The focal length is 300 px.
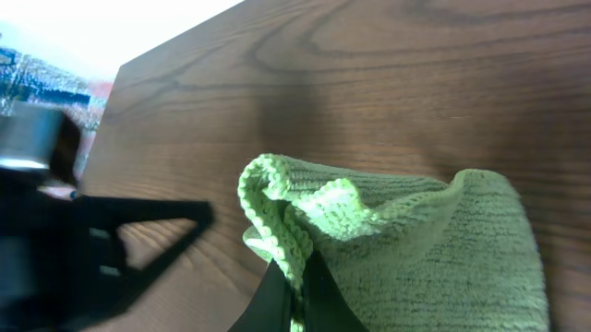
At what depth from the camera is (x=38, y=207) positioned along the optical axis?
0.446ft

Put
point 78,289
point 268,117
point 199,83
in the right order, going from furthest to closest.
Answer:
point 199,83 → point 268,117 → point 78,289

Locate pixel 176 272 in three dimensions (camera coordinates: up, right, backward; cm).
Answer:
(-12.2, -13.1, -33.6)

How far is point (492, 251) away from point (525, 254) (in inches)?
0.58

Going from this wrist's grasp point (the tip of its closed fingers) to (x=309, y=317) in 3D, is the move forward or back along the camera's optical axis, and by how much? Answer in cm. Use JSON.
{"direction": "back", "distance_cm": 3.8}

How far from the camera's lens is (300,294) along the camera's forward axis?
72 millimetres

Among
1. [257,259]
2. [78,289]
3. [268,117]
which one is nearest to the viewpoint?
[78,289]

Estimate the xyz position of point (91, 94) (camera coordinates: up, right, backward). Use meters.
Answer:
(0.199, -0.569, -0.841)

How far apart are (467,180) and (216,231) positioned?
238 millimetres

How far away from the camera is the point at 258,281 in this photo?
10.10 inches

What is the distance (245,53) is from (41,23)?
1.958 feet

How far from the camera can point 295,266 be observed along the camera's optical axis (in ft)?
0.260

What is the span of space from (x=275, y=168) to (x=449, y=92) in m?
0.159

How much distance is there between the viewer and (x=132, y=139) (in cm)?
53.7

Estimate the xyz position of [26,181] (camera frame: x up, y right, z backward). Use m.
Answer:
(-0.009, -0.147, -0.163)

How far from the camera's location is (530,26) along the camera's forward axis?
17.5 centimetres

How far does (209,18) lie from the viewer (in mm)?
470

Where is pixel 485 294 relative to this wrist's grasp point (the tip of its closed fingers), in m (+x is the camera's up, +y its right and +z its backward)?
(-0.027, 0.091, -0.045)

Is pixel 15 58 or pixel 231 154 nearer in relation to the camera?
pixel 231 154

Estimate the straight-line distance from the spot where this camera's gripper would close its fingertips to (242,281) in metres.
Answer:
0.193

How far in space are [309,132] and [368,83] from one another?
6.4 centimetres

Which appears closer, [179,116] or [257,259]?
[257,259]

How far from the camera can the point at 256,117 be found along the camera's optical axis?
319 mm

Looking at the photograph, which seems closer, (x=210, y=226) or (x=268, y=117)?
(x=210, y=226)

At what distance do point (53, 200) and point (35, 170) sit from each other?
3.2 centimetres

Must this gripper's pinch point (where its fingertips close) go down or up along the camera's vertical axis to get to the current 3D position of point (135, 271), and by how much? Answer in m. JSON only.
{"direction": "down", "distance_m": 0.022}

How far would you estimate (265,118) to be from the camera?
310 millimetres
